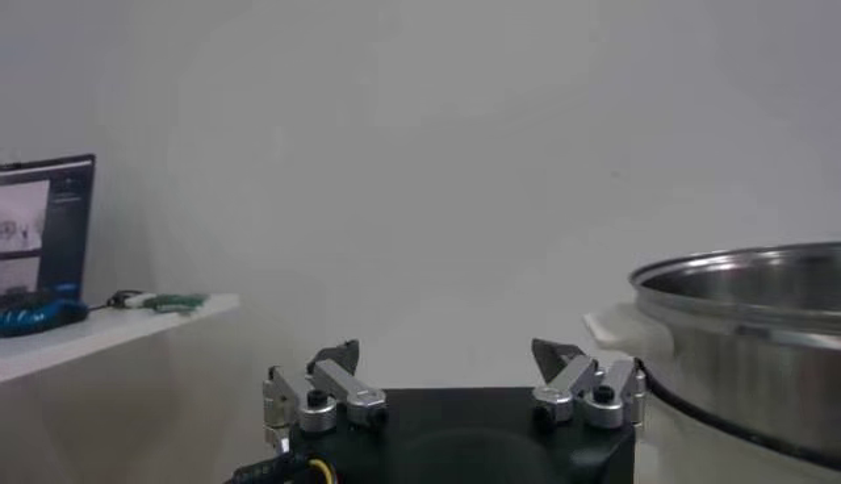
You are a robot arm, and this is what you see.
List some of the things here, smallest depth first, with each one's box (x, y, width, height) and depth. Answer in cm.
- stainless steel pot: [585, 243, 256, 217]; 21.7 cm
- blue object: [0, 295, 89, 43]; 45.1 cm
- laptop: [0, 154, 96, 150]; 67.4 cm

